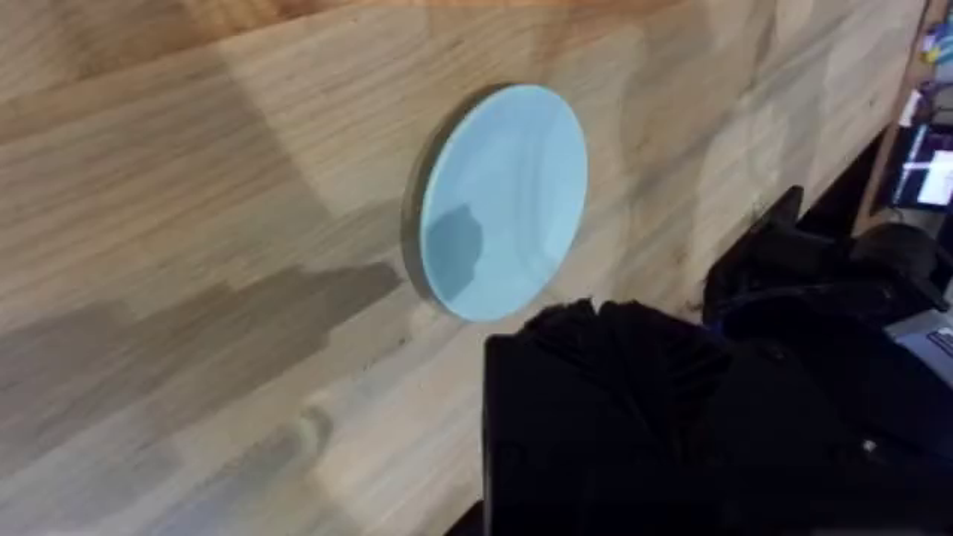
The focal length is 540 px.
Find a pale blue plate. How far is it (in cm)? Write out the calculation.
Pixel: (504, 195)
Opposite edges: (468, 319), (538, 87)
Apparent size = sqrt((538 - 468)^2 + (319 - 87)^2) = 242 px
True size ≈ 11.5 cm
Depth = focal length * true size / apparent size = 540 * 11.5 / 242 = 25.7 cm
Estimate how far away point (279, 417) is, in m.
0.216
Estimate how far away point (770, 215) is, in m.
0.558
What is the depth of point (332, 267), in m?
0.211
